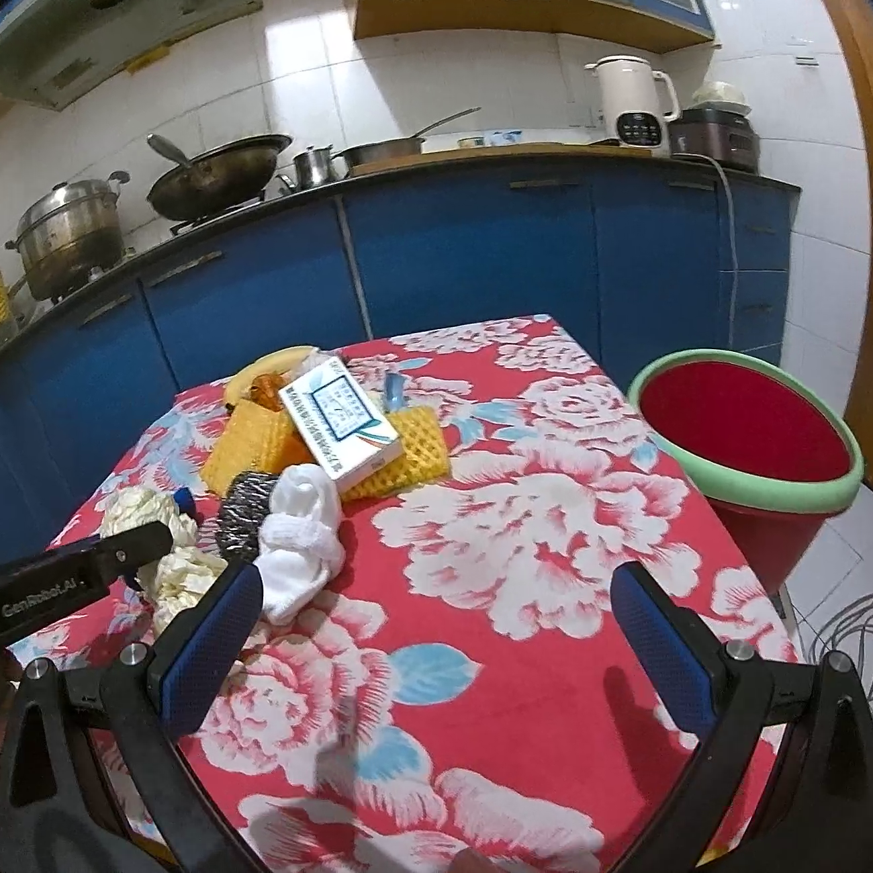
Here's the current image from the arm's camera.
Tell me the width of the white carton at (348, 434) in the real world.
I'd estimate 4.9 cm.
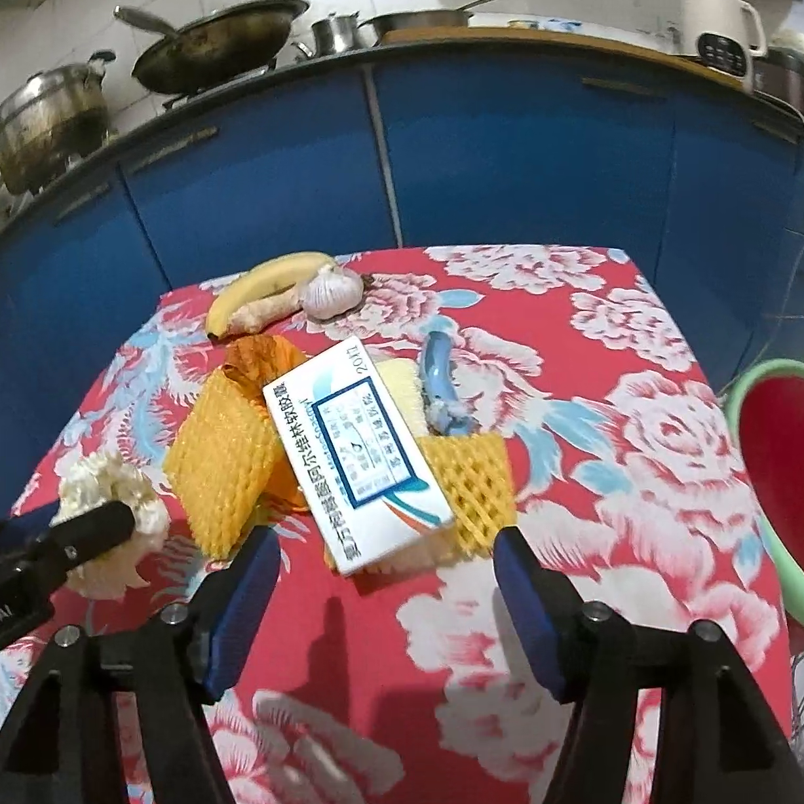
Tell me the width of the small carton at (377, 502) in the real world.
I'd estimate 4.9 cm.
